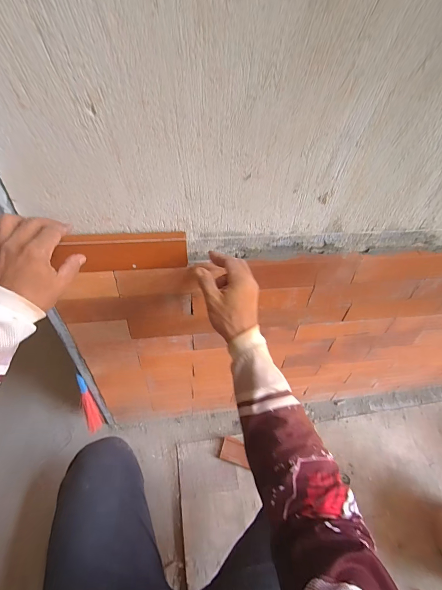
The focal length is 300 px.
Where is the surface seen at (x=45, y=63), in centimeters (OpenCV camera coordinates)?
(-17.6, -23.2, 29.7)

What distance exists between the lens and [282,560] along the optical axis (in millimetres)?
320

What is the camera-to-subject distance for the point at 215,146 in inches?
15.01

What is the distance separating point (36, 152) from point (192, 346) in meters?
0.443

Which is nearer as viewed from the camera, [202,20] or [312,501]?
[202,20]

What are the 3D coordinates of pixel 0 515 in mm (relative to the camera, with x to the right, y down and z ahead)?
(-552, 553, 742)

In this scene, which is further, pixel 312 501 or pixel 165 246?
pixel 165 246

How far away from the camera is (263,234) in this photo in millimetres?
495

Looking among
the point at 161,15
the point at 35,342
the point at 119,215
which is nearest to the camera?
the point at 161,15

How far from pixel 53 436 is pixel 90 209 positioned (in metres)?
0.766

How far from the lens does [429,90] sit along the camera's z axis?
364 mm

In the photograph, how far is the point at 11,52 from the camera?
0.287 metres

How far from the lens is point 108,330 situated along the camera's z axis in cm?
58.3

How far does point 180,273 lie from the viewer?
0.504 m

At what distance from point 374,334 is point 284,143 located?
21.23 inches

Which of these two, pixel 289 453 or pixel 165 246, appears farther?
pixel 165 246

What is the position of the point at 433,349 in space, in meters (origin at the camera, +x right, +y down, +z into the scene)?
(0.605, 0.154, 0.845)

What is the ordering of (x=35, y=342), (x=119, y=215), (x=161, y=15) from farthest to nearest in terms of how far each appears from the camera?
(x=35, y=342)
(x=119, y=215)
(x=161, y=15)

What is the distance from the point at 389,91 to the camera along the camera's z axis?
36.0cm

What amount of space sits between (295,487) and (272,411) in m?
0.083

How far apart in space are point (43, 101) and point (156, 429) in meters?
0.852

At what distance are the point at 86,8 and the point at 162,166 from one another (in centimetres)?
15.8

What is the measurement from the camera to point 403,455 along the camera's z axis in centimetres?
88.4
